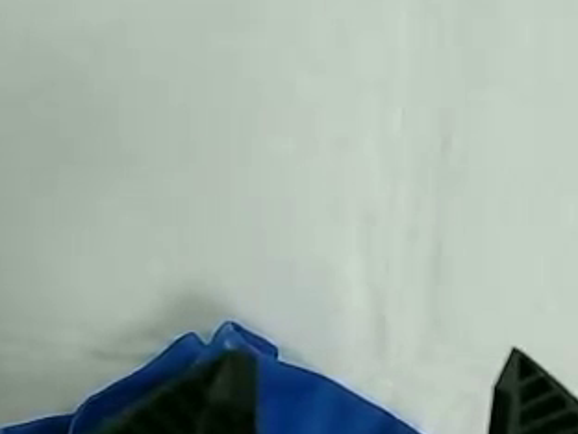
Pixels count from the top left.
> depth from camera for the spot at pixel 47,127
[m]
Approx. 0.31 metres.
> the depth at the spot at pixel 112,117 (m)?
Approx. 0.30 metres.
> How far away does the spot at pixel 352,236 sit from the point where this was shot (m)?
Approx. 0.28 metres.
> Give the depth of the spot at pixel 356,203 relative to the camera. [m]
Approx. 0.29 metres.
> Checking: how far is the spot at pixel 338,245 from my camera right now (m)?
Approx. 0.29 metres.
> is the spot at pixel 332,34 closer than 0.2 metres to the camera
No.
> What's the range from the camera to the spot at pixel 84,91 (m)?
Approx. 0.31 metres.
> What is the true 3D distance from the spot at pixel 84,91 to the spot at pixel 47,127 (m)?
Approx. 0.02 metres.
